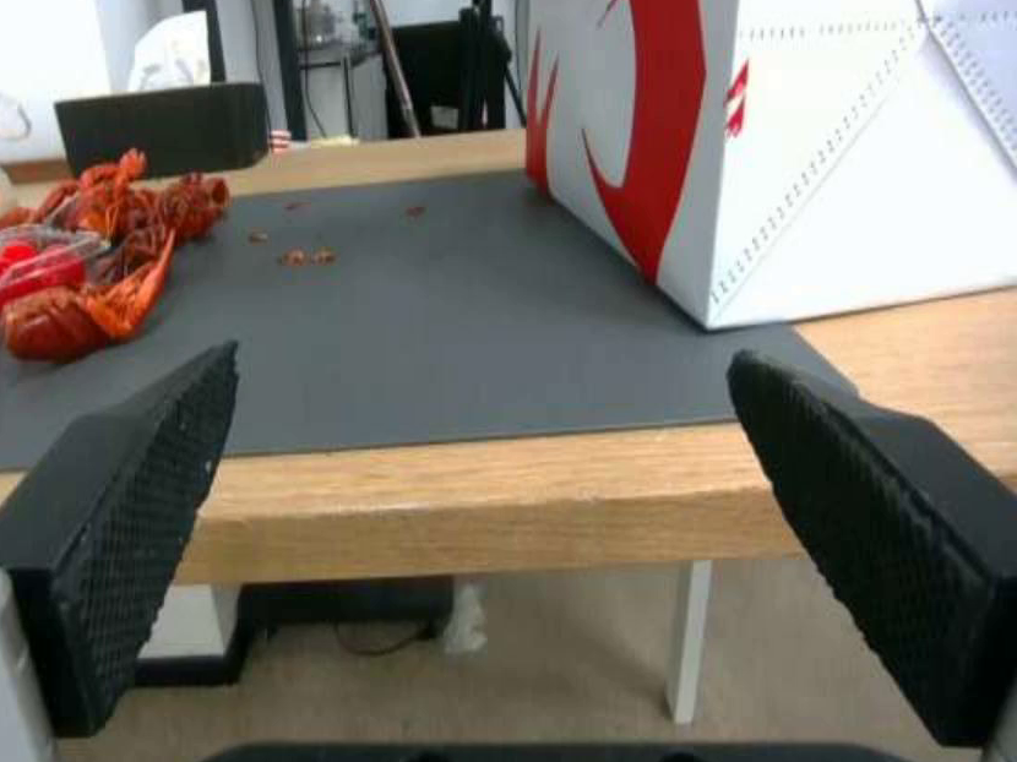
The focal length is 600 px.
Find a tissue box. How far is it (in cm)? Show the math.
Position in the image: (210, 128)
Endpoints: (63, 142), (266, 122)
Span in the image = √((266 − 63)² + (142 − 122)²) = 204 px
Physical span ≈ 24.5 cm
Distance from the camera = focal length × physical span ÷ span in the image = 600 × 24.5 ÷ 204 = 72.1 cm
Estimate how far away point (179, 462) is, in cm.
9.8
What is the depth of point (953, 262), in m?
0.280
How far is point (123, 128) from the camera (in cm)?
73.1
